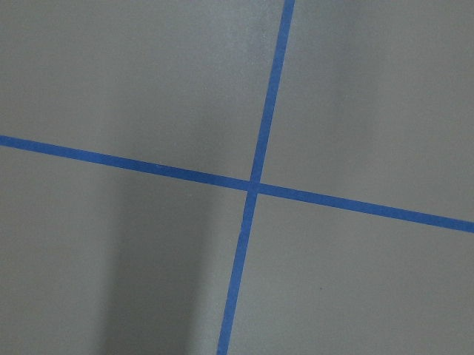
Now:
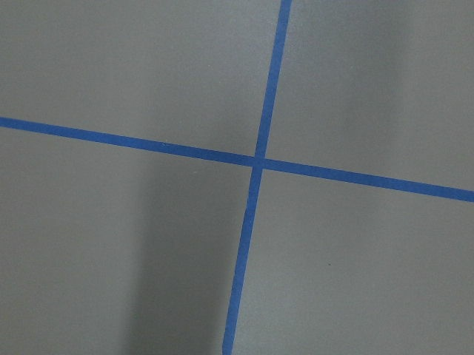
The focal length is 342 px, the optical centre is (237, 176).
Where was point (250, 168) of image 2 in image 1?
[245, 192]
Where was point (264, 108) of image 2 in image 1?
[260, 132]
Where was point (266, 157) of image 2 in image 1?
[261, 182]
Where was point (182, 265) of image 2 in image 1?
[174, 288]
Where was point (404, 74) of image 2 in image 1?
[396, 104]
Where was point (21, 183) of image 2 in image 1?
[4, 202]
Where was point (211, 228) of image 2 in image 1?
[204, 251]
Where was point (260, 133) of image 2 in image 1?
[256, 157]
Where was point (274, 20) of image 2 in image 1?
[272, 44]
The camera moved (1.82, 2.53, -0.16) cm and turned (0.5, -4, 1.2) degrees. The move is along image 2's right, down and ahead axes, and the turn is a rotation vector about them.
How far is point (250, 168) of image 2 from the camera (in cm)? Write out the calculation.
In image 1: (245, 192)
Lens distortion: small
Without the rotation = (245, 192) rotated by (-0.5, 4, -1.2) degrees = (269, 195)
Disparity in y = 195 - 168 = 27 px
Pixels from centre = 195 - 176 = 19 px
Depth = (focal length · move down - pixels from centre · move ahead) / disparity = (342 · 2.53 - 19 · (-0.16)) / 27 = (865.26 - (-3.04)) / 27 = 868.3 / 27 = 32.2 cm
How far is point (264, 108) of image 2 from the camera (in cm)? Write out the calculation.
In image 1: (260, 132)
Lens distortion: small
Without the rotation = (260, 132) rotated by (-0.5, 4, -1.2) degrees = (283, 134)
Disparity in y = 134 - 108 = 26 px
Pixels from centre = 134 - 176 = -42 px
Depth = (focal length · move down - pixels from centre · move ahead) / disparity = (342 · 2.53 - (-42) · (-0.16)) / 26 = (865.26 - 6.72) / 26 = 858.54 / 26 = 33.0 cm
